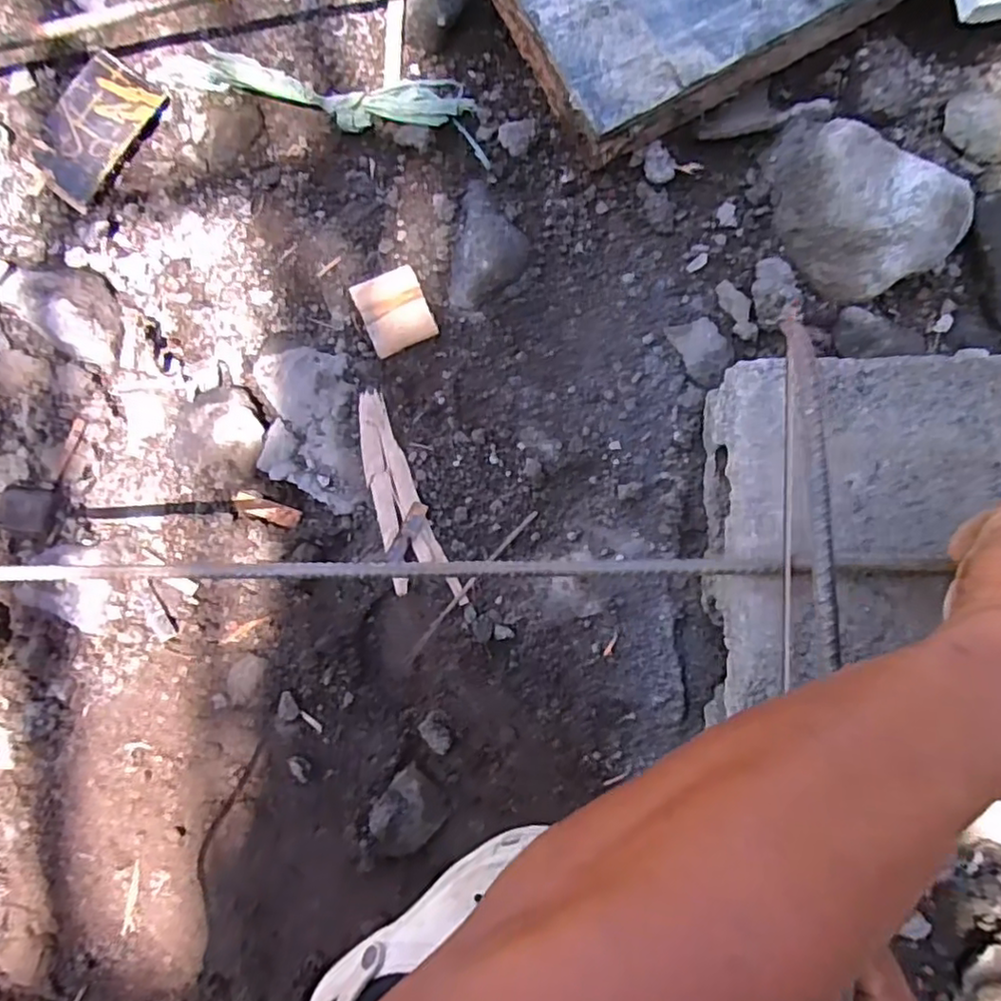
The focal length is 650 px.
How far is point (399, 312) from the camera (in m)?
0.55
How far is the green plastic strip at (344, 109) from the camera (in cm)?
54.9
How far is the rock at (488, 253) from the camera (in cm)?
54.1
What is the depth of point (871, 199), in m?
0.46
